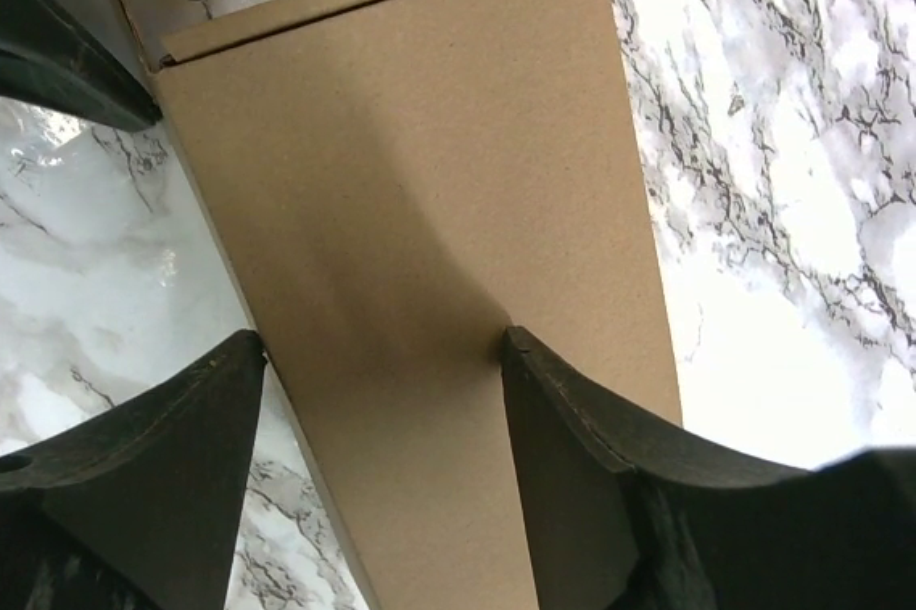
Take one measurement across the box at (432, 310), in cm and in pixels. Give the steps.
Actual span ≈ 9.3 cm
Edges: (272, 360), (652, 242)
Span in pixels = √((652 − 272)² + (360 − 242)²) = 398 px
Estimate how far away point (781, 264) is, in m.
0.222
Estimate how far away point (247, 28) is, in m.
0.117
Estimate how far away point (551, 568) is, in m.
0.098
